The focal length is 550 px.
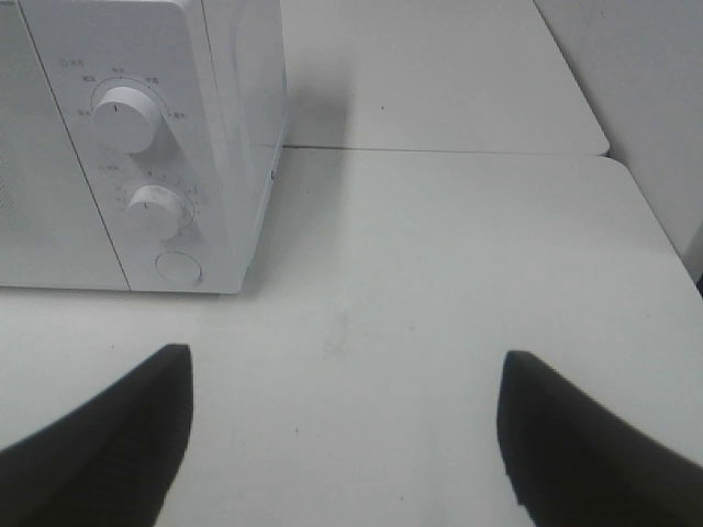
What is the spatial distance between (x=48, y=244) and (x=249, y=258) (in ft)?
0.51

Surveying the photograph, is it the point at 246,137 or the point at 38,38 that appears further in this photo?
the point at 246,137

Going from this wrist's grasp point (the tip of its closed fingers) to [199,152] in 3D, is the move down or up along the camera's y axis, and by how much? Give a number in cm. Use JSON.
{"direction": "up", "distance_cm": 9.2}

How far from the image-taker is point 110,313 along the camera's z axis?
45.9 centimetres

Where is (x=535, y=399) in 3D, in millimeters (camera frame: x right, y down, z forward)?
(34, 29, 104)

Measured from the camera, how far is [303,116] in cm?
68.9

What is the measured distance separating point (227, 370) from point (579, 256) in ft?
1.08

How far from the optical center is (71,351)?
0.43m

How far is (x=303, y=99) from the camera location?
72.1cm

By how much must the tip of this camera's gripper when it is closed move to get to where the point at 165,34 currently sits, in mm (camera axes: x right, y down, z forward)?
(-105, -149, 191)

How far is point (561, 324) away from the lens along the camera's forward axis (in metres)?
0.45

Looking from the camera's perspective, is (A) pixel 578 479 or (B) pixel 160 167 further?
(B) pixel 160 167

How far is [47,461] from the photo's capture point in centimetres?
7.0

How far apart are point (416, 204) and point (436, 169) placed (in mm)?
68

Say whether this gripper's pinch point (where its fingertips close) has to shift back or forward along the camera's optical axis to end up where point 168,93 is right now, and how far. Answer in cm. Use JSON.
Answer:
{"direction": "forward", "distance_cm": 21.6}

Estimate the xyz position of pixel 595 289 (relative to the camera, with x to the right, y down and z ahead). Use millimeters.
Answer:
(212, 40, 481)

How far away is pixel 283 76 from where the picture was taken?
2.075ft

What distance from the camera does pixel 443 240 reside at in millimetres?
525

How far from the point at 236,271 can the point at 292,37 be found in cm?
53.4

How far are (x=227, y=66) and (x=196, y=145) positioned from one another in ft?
0.23

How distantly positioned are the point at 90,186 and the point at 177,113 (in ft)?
0.31

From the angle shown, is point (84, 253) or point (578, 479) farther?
point (84, 253)

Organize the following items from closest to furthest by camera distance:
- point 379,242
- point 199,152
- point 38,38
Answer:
1. point 38,38
2. point 199,152
3. point 379,242

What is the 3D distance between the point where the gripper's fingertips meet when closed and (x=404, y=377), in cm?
30.3

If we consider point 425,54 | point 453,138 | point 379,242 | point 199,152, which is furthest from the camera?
point 425,54

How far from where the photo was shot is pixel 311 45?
83.1 cm

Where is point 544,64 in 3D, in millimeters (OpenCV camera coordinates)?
(277, -258, 796)
